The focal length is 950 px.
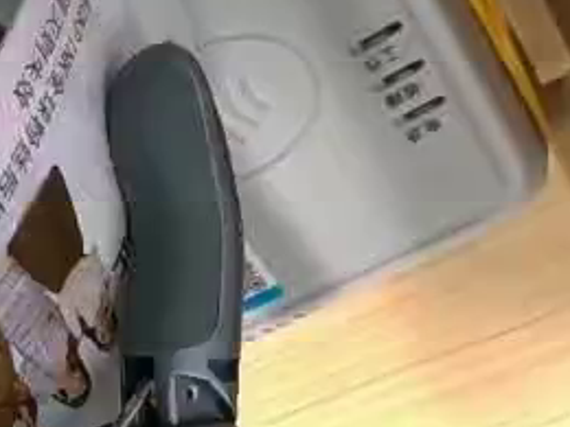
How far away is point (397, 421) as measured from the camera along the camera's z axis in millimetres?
266

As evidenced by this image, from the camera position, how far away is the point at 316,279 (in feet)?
0.62

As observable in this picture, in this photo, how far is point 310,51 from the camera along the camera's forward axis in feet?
0.54

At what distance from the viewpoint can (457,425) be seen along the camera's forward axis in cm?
26.8

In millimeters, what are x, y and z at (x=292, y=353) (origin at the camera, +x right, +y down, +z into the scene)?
(1, 37, 249)

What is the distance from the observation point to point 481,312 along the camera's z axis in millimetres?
244

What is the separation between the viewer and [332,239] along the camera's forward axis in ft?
0.61

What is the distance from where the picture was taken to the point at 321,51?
164 millimetres

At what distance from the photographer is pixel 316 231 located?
0.18 m

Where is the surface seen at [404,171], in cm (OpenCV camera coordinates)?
(2.1, -0.7, 18.0)

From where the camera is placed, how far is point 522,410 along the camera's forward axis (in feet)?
0.87
